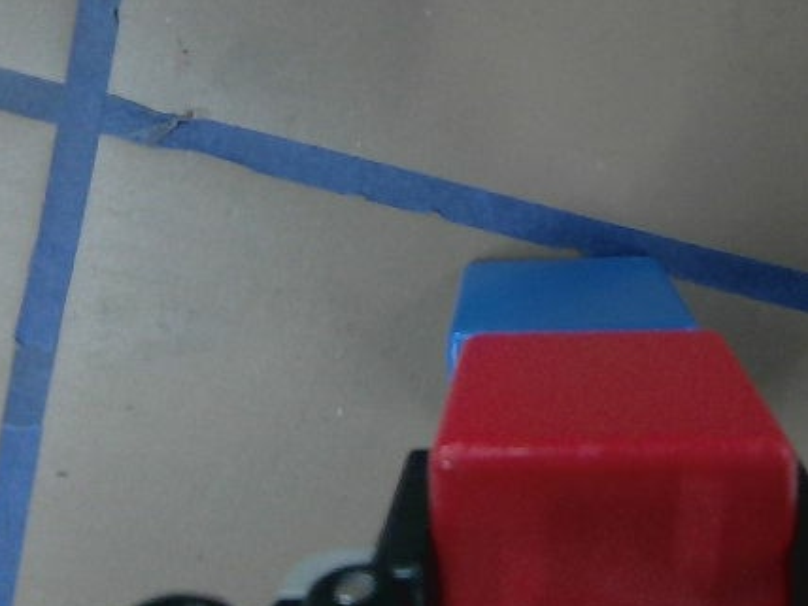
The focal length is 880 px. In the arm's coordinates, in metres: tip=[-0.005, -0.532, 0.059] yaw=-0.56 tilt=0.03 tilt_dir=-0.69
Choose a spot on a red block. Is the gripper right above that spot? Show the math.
Red block: pixel (614, 482)
Where the gripper would land: (597, 493)
Offset right in the image ≈ 0.000 m
Offset up in the image ≈ 0.017 m
Image right, in the arm's axes = (cos(yaw), sin(yaw)) = (cos(-0.56), sin(-0.56)) = (0.847, -0.531)
Image up, in the arm's axes = (-sin(yaw), cos(yaw)) = (0.531, 0.847)
Move = offset right × image right + offset up × image up = 0.000 × (0.847, -0.531) + 0.017 × (0.531, 0.847) = (0.009, 0.014) m
New position = tip + move = (-0.005, -0.532) + (0.009, 0.014) = (0.004, -0.518) m
Distance to move = √(0.009² + 0.014²) = 0.017 m
Lined up (within 0.02 m)? 0.017 < 0.02, so yes
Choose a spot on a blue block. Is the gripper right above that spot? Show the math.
Blue block: pixel (565, 297)
Where the gripper would land: (597, 493)
Offset right in the image ≈ -0.003 m
Offset up in the image ≈ 0.029 m
Image right, in the arm's axes = (cos(yaw), sin(yaw)) = (cos(-0.56), sin(-0.56)) = (0.847, -0.531)
Image up, in the arm's axes = (-sin(yaw), cos(yaw)) = (0.531, 0.847)
Move = offset right × image right + offset up × image up = -0.003 × (0.847, -0.531) + 0.029 × (0.531, 0.847) = (0.013, 0.026) m
New position = tip + move = (-0.005, -0.532) + (0.013, 0.026) = (0.008, -0.506) m
Distance to move = √(0.013² + 0.026²) = 0.029 m
Lined up (within 0.02 m)? 0.029 ≥ 0.02, so no
